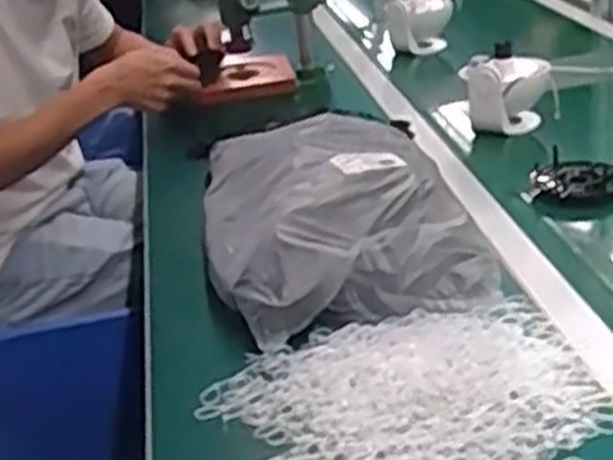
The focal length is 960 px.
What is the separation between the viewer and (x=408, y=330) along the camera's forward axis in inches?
32.14

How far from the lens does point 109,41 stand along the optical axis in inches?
65.37

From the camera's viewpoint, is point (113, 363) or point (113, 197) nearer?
point (113, 363)

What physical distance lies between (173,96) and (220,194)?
1.300 feet

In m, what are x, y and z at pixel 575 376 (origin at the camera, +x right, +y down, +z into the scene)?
(0.207, 0.112, 0.731)

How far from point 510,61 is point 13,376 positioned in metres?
0.772

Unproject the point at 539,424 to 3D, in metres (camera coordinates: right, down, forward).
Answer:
(0.168, 0.140, 0.685)

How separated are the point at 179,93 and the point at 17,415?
0.497 m

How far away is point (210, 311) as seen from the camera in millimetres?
905

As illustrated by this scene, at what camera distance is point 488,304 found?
833mm

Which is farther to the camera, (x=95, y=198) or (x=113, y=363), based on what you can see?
(x=95, y=198)

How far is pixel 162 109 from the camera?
4.495ft

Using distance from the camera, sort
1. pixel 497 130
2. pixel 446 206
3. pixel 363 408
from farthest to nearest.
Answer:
pixel 497 130 > pixel 446 206 > pixel 363 408

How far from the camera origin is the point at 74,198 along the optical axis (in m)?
1.508

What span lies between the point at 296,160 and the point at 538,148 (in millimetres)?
415

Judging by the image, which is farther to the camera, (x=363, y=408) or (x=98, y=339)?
(x=98, y=339)

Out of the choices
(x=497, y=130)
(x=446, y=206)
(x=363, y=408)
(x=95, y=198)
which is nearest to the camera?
(x=363, y=408)

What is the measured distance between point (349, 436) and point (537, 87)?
699 millimetres

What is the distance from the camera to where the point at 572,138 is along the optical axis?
5.536 feet

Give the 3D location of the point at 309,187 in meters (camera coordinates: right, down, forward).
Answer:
(0.003, -0.042, 0.948)

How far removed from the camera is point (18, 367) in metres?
1.283

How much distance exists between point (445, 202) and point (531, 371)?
0.236m

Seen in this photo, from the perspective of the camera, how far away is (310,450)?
0.697 metres
